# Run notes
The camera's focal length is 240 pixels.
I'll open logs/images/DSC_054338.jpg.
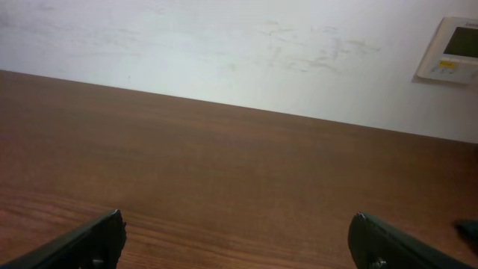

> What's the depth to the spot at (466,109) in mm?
564 mm
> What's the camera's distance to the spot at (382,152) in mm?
504 mm
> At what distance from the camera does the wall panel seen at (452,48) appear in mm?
502 mm
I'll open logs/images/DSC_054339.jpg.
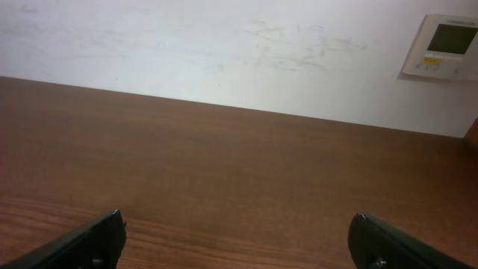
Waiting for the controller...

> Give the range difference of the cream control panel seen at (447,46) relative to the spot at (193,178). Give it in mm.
135 mm
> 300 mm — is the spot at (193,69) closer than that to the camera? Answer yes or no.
No
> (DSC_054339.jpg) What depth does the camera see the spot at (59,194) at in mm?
317 mm
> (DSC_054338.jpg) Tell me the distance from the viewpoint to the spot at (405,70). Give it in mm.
539 mm
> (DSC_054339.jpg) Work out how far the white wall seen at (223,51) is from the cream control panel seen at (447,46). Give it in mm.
479 mm
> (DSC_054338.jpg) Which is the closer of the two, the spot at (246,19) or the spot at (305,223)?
The spot at (305,223)
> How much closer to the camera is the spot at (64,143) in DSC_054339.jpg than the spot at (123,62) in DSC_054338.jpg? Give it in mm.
189 mm
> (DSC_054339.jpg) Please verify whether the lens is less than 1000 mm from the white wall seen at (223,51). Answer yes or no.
Yes
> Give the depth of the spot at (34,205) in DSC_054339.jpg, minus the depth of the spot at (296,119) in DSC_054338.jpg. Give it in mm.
-296 mm
